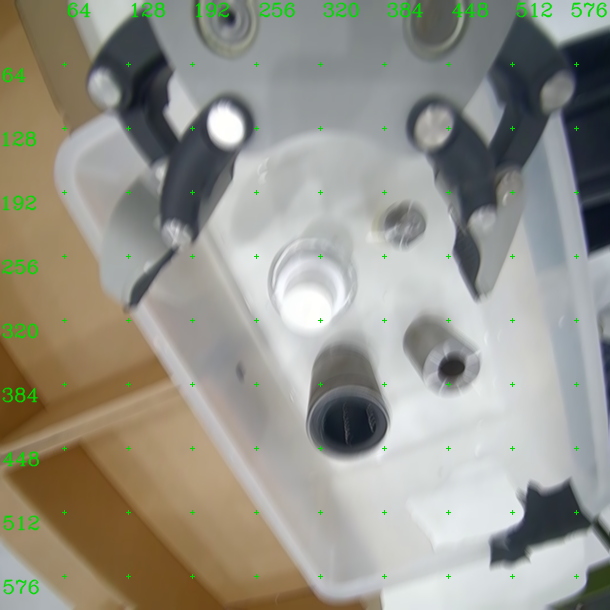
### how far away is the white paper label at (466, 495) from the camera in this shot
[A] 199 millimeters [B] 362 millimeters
A

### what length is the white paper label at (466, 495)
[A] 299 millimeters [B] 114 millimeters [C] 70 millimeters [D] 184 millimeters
C

